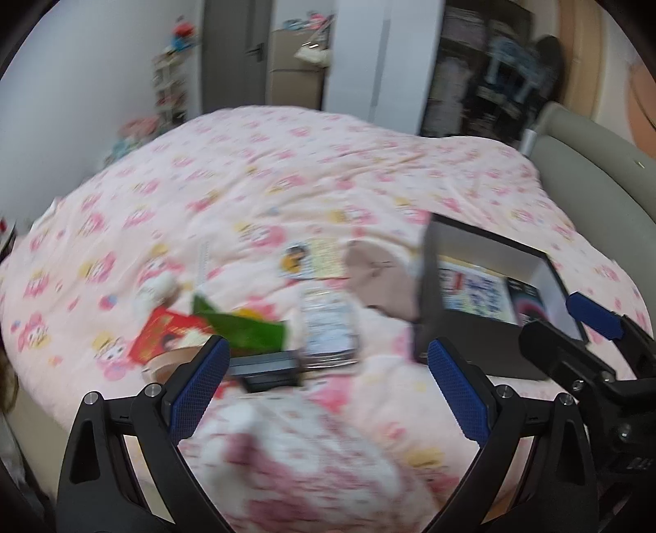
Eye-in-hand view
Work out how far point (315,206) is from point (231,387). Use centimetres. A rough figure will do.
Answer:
39 cm
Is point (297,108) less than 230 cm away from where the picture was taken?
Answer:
Yes
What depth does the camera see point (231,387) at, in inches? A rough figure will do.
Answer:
10 in
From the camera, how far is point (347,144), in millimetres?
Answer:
817 mm
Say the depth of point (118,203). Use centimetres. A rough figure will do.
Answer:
44 cm
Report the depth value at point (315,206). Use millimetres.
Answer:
523 mm
